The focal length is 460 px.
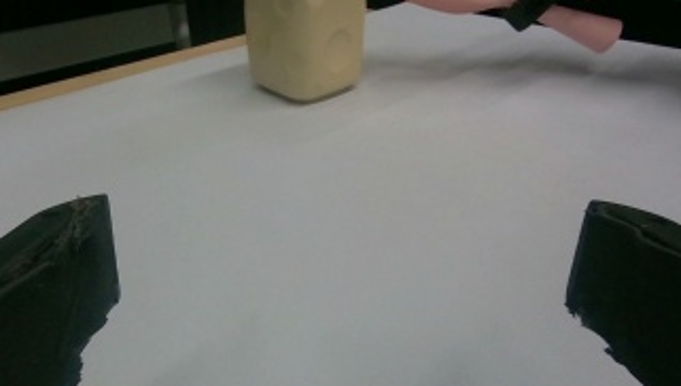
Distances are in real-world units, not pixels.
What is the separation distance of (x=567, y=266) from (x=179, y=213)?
0.206 m

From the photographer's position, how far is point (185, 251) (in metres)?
0.230

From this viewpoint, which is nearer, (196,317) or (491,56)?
(196,317)

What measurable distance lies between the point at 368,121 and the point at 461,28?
31.2 centimetres

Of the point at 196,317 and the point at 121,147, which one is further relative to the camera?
the point at 121,147

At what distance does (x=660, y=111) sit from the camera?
1.319 feet

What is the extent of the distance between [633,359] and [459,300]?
13.5cm

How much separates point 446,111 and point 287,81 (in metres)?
0.133

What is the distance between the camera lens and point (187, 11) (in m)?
1.855

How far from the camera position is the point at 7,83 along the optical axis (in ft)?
4.798

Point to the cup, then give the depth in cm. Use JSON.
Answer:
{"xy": [306, 15], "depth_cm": 34.6}

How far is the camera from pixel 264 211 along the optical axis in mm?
263

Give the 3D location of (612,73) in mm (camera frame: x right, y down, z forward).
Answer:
(264, -117, 474)

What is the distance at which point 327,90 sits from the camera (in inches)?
15.51

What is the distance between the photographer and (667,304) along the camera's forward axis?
0.074 meters

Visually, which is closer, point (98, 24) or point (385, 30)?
point (385, 30)

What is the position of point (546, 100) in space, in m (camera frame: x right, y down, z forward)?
(0.176, -0.079, 0.413)

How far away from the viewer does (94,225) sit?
7.7cm
